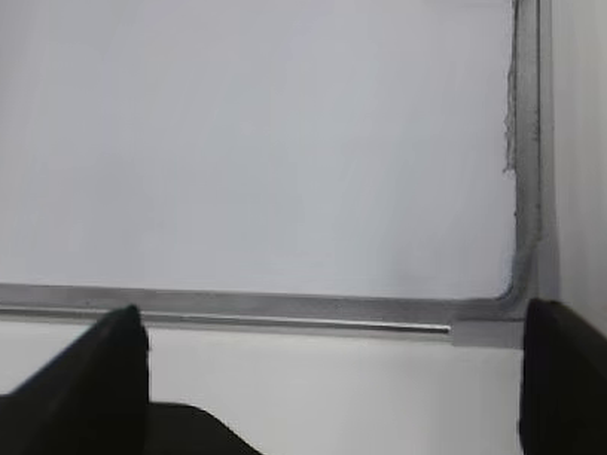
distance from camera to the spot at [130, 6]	434 mm
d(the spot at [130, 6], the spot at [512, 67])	226 mm
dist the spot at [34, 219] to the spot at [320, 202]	160 mm
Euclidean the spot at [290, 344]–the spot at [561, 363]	263 mm
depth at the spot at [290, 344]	357 mm
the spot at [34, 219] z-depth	406 mm
